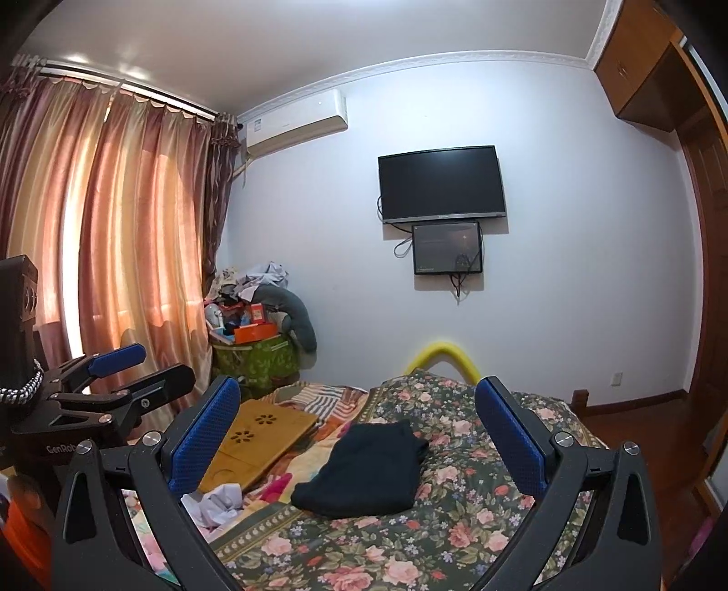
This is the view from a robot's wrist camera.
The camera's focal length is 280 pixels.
If you measured straight from the point at (327, 524) to the point at (486, 81) with a ruler, what would you get?
A) 5.4ft
B) 3.9ft
C) 2.7ft
D) 7.7ft
Answer:
D)
Which is nearer to the camera, would you say: the point at (252, 301) or the point at (444, 134)?
A) the point at (252, 301)
B) the point at (444, 134)
Answer:
B)
Give the 3D distance separating the point at (252, 301) and the point at (543, 208).
A) 10.7ft
B) 6.4ft
Answer:
B)
Compared with the point at (216, 271), is the point at (327, 524) farther from the camera?
A) Yes
B) No
Answer:
B)
Estimate depth: the point at (486, 81).
A) 2.5ft
B) 4.3ft
C) 1.5ft
D) 7.3ft
Answer:
B)
Quick one: depth of the point at (452, 139)?
A) 8.8ft
B) 2.7ft
C) 4.8ft
Answer:
C)
